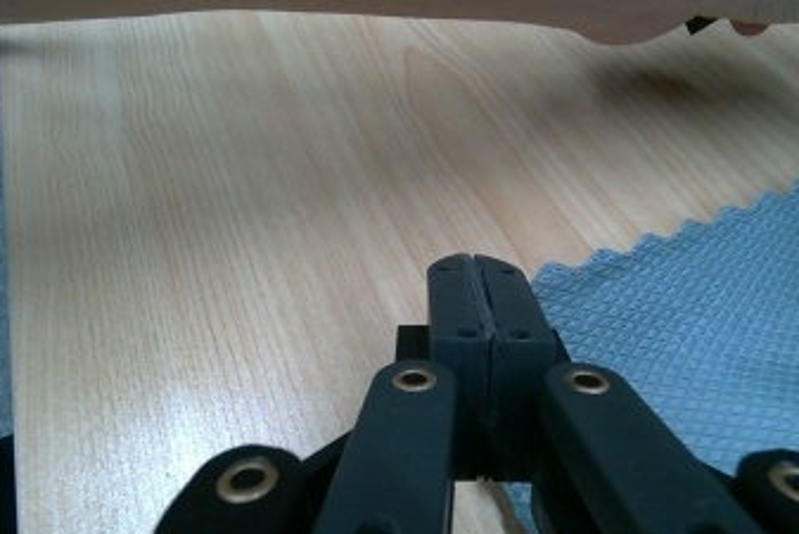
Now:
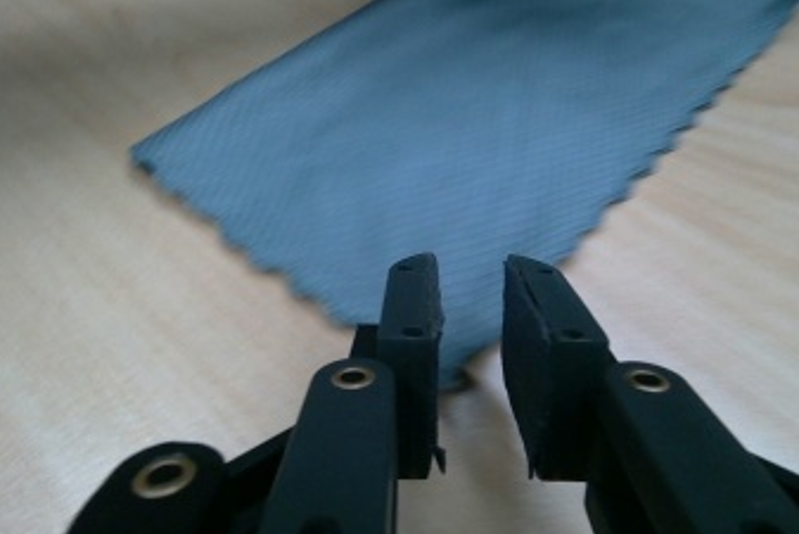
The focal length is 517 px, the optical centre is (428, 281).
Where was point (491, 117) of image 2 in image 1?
out of view
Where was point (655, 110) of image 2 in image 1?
out of view
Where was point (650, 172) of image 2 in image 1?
out of view
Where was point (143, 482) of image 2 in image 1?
on the gripper
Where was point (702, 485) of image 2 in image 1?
on the gripper
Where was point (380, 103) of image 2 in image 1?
out of view
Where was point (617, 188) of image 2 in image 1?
out of view
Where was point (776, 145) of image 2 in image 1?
out of view
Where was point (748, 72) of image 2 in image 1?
out of view
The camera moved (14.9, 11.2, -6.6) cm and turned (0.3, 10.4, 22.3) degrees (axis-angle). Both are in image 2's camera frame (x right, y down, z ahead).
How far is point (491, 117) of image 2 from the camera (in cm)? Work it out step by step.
In image 1: out of view, so can't triangulate
Depth: about 16.9 cm
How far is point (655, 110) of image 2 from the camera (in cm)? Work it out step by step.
In image 1: out of view, so can't triangulate
Depth: about 16.9 cm
